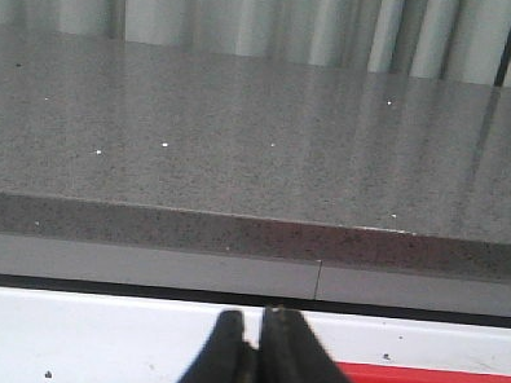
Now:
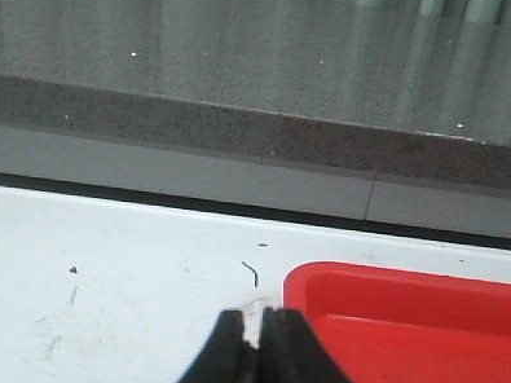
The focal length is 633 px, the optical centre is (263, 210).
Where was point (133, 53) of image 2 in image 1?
[98, 151]
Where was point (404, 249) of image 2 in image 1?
[349, 328]
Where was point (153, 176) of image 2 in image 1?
[119, 271]
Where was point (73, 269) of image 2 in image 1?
[48, 374]
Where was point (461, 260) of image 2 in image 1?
[400, 337]
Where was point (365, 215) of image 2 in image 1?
[315, 295]
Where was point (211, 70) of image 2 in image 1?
[170, 165]
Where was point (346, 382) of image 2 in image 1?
on the gripper
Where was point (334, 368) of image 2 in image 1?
on the gripper
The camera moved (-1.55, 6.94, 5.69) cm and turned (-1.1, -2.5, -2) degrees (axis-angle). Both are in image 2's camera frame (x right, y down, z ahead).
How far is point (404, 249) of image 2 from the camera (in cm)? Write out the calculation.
Match in image 1: (349, 328)
Lens distortion: small
With the camera's turn undone = (349, 328) rotated by (1.1, 2.5, 2) degrees = (373, 320)
Shift in y = 320 - 249 = 71 px
Pixels from centre = 320 - 210 = 110 px
Depth = (focal length * move down - pixels from centre * move ahead) / shift = (633 * 6.94 - 110 * 5.69) / 71 = (4393.02 - 625.9) / 71 = 3767.12 / 71 = 53.1 cm
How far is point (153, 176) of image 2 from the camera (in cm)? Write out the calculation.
Match in image 1: (119, 271)
Lens distortion: small
With the camera's turn undone = (119, 271) rotated by (1.1, 2.5, 2) degrees = (146, 254)
Shift in y = 254 - 176 = 78 px
Pixels from centre = 254 - 210 = 44 px
Depth = (focal length * move down - pixels from centre * move ahead) / shift = (633 * 6.94 - 44 * 5.69) / 78 = (4393.02 - 250.36) / 78 = 4142.66 / 78 = 53.1 cm
